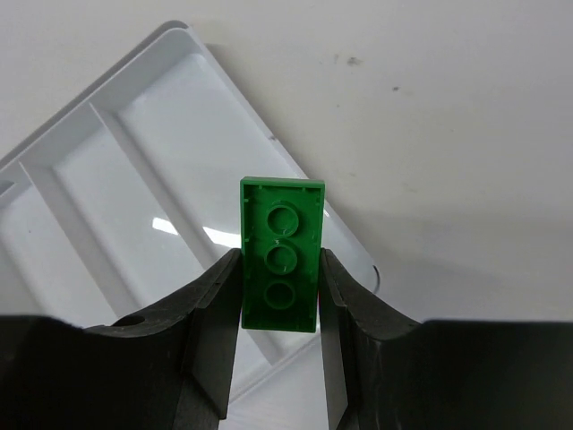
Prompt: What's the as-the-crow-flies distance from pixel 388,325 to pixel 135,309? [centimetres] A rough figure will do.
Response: 28

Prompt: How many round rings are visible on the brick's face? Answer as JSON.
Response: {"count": 3}

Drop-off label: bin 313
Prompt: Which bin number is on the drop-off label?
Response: The drop-off label says bin 313.

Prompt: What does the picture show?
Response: A black two-fingered gripper holds a green toy brick above a white divided tray on a pale surface.

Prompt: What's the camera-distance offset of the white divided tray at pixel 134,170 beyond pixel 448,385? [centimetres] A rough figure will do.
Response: 28

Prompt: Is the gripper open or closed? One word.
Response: Closed

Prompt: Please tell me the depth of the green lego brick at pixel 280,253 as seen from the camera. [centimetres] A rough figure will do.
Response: 14

